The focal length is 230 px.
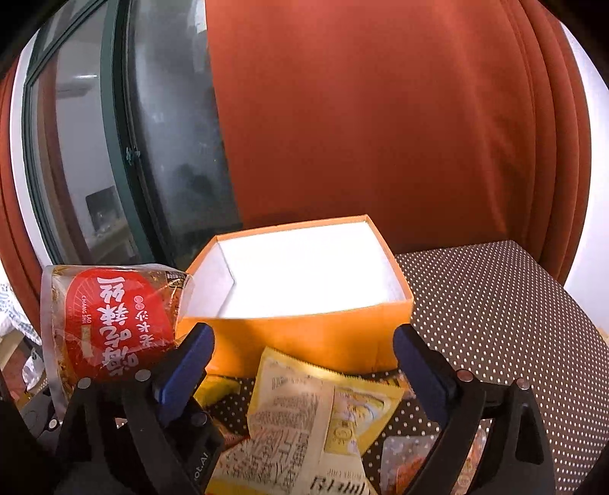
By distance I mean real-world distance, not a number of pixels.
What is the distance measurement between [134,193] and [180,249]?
247 millimetres

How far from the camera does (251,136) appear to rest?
1.175 ft

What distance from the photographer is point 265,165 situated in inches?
15.27

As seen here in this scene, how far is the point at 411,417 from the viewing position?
18.7cm

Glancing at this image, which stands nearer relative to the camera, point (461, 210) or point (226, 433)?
point (226, 433)

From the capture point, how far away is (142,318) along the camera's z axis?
0.362 ft

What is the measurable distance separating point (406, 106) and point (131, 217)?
2.482ft

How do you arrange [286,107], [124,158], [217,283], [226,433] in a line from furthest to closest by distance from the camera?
[124,158] > [217,283] > [286,107] > [226,433]

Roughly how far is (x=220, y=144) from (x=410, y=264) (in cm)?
54.1

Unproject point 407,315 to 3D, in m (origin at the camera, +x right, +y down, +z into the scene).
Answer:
(0.099, 0.053, 0.204)

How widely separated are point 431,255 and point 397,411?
342 mm

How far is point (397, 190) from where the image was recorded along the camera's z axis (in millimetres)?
407

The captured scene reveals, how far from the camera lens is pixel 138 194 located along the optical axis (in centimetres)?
56.5

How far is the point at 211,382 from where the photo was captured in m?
0.24

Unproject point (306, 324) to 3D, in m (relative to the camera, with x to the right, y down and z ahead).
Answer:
(0.003, 0.059, 0.210)

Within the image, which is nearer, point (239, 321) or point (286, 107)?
point (239, 321)

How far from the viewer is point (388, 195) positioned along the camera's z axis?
0.41m

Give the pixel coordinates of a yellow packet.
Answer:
[305,419]
